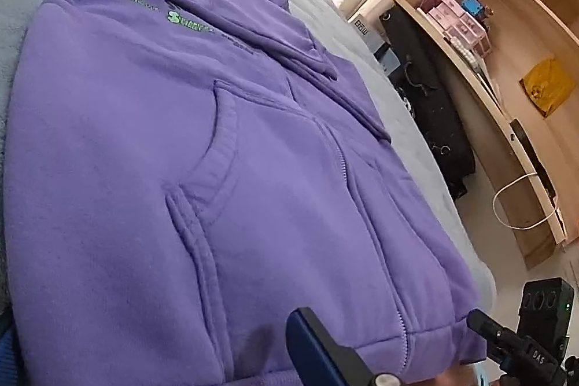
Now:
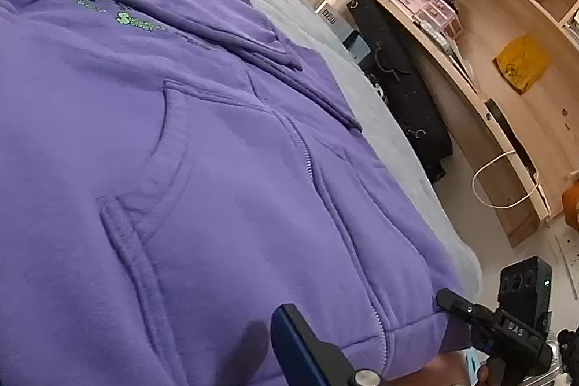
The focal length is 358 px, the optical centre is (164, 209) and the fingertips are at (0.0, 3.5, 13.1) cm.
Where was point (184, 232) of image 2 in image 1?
[236, 224]
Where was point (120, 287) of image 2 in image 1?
[180, 269]
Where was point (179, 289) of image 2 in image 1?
[231, 274]
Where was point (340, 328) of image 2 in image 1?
[368, 326]
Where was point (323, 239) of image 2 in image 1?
[355, 242]
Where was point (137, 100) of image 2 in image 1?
[190, 98]
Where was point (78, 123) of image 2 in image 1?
[143, 114]
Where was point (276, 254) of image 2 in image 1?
[315, 252]
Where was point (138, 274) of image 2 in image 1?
[199, 256]
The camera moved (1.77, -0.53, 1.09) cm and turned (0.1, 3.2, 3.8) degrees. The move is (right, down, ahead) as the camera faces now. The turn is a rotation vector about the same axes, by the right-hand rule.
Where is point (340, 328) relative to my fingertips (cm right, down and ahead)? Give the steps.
Match in image 1: (368, 326)
Lens distortion: too large to triangulate
Depth by eye ≈ 17.3 cm
Right of the camera ≈ 9.8 cm
Down from the camera ≈ 6.7 cm
Offset = (right, down, depth) - fingertips = (9.8, 6.7, 17.3) - (0.0, 3.5, 13.1) = (9.8, 3.2, 4.2) cm
Between the fingers? no
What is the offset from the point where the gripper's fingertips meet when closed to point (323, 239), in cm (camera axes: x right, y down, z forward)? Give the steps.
Match in image 1: (355, 242)
Lens distortion: too large to triangulate
Depth by eye ≈ 21.3 cm
Right of the camera ≈ 10.2 cm
Down from the camera ≈ 1.9 cm
Offset = (right, down, depth) - fingertips = (10.2, 1.9, 21.3) - (0.0, 3.5, 13.1) = (10.2, -1.6, 8.2) cm
Between the fingers? no
